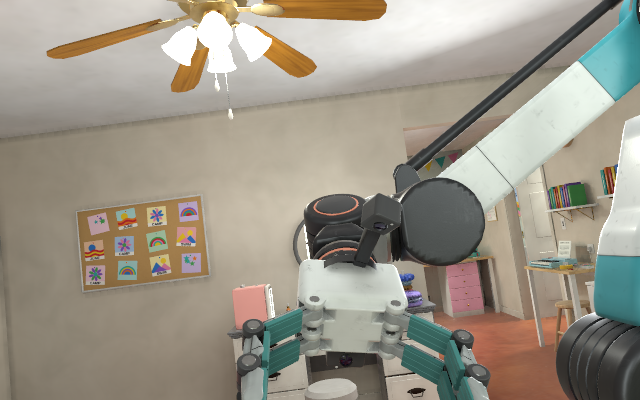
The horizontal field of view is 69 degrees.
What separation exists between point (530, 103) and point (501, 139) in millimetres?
54

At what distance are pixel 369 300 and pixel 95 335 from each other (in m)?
3.839

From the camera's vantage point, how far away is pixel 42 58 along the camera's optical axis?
249.0cm

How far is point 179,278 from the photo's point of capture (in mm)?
3635

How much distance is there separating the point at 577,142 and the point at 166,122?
3.553 metres

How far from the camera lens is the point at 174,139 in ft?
12.303

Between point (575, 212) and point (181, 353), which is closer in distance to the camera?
point (181, 353)

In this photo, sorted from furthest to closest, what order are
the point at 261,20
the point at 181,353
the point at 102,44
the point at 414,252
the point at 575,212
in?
the point at 575,212 > the point at 181,353 > the point at 261,20 > the point at 102,44 > the point at 414,252

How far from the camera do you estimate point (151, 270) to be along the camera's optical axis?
11.946ft

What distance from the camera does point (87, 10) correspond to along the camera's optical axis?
6.859 ft

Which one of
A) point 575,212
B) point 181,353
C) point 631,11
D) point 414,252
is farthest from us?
point 575,212

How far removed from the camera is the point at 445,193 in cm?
46.1

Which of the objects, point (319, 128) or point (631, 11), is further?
point (319, 128)

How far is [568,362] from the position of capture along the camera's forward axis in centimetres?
51.5

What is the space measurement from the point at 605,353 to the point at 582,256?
14.421 ft

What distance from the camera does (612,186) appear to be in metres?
3.471

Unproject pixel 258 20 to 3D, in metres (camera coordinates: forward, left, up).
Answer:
(2.384, 0.316, 0.922)

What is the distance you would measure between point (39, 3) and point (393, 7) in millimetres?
1656

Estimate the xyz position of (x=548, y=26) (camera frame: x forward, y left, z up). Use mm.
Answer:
(2946, -1449, 1100)

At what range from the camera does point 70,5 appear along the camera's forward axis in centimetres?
203.5

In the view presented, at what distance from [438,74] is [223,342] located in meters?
2.662

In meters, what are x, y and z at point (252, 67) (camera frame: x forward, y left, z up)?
(2.983, 0.434, 0.851)

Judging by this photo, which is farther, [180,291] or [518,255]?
[518,255]
